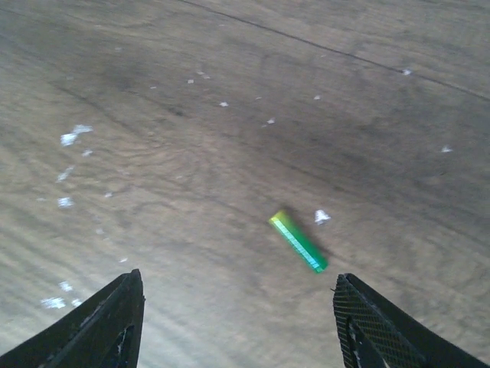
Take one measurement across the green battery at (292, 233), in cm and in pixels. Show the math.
Real size ~ 4.2 cm
Opposite edges: (275, 214), (324, 268)
Size in the image = sqrt((324 - 275)**2 + (268 - 214)**2) = 73 px
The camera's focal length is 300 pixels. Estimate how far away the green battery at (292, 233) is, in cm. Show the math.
Depth = focal length * real size / size in the image = 300 * 4.2 / 73 = 17.3 cm
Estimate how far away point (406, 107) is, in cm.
18.5
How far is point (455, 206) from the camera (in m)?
0.178
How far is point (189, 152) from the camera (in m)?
0.196
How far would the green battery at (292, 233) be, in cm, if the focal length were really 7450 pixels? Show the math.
Depth = focal length * real size / size in the image = 7450 * 4.2 / 73 = 428.6 cm
